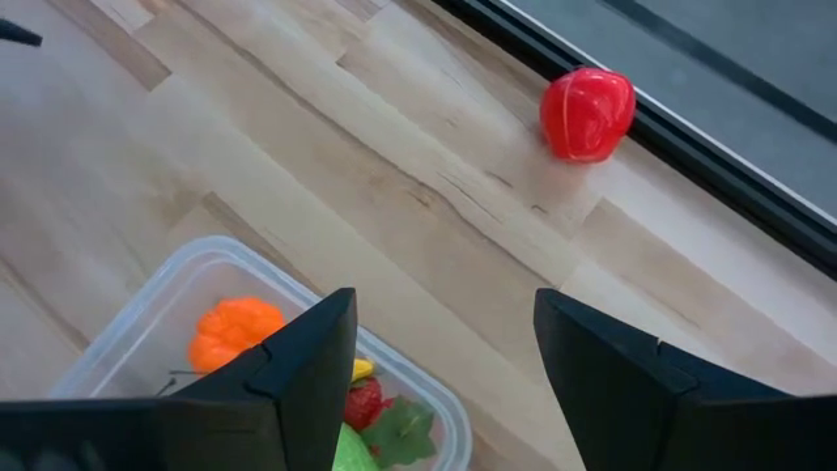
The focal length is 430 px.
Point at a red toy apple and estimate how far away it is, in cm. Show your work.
Pixel: (589, 104)
Edge pixels: (587, 68), (587, 161)
Span in pixels = 161 − 68 = 93 px
Real span ≈ 5.8 cm
Depth = focal length × real span / span in pixels = 430 × 5.8 / 93 = 26.8 cm
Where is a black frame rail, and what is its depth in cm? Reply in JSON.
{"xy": [791, 223], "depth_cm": 27.7}
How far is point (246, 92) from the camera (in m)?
0.316
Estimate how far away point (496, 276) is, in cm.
27.7
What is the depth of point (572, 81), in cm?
26.8
